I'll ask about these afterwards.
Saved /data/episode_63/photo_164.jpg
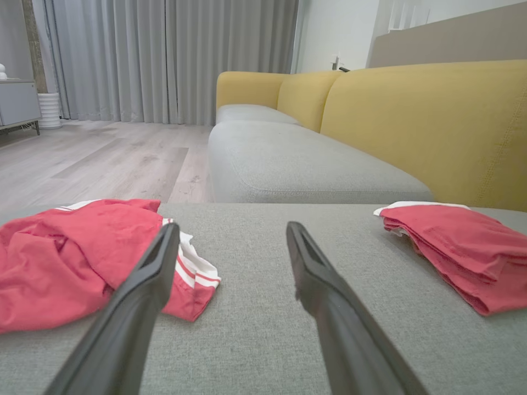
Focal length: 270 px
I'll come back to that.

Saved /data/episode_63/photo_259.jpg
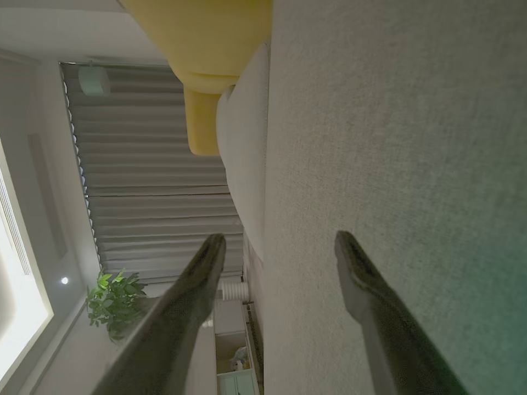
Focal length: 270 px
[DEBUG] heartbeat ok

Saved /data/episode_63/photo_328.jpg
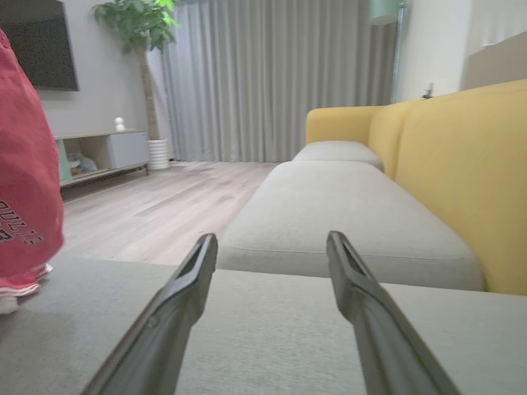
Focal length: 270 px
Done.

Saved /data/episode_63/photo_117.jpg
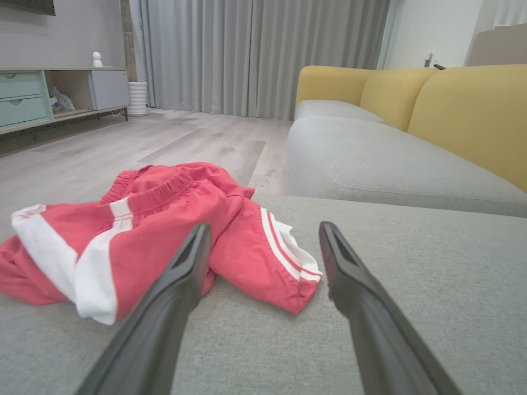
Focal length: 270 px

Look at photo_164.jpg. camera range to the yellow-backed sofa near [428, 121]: 0.88 meters
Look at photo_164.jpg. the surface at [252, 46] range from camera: 3.38 meters
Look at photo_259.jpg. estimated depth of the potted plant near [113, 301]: 3.10 meters
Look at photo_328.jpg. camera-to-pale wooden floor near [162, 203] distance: 2.06 meters
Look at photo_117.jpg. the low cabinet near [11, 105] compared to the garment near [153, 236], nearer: The garment
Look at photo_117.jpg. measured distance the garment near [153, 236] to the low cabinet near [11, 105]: 2.05 meters
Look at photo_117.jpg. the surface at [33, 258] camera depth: 0.21 meters
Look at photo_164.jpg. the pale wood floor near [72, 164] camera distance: 1.67 meters
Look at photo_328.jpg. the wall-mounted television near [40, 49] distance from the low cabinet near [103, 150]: 0.87 meters
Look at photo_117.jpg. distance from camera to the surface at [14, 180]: 1.29 meters
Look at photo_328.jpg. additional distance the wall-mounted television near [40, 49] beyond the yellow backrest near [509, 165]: 1.63 meters
